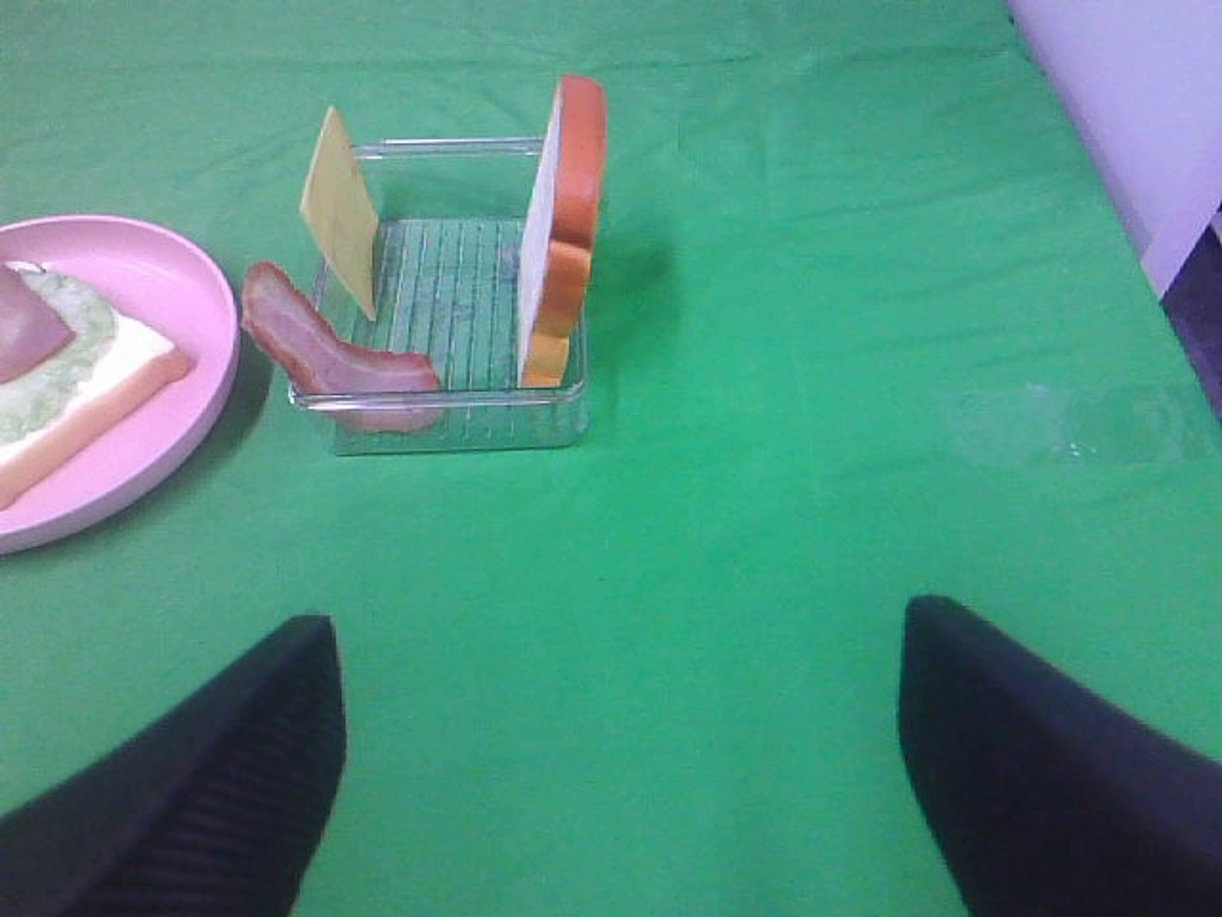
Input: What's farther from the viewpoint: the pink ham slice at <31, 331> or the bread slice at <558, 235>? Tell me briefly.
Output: The pink ham slice is farther.
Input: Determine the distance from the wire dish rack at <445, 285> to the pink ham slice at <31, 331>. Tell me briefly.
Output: My estimate is 203 mm.
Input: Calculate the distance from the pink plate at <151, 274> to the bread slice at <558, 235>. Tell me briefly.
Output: About 257 mm apart.
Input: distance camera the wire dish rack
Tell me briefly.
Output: 535 mm or so.
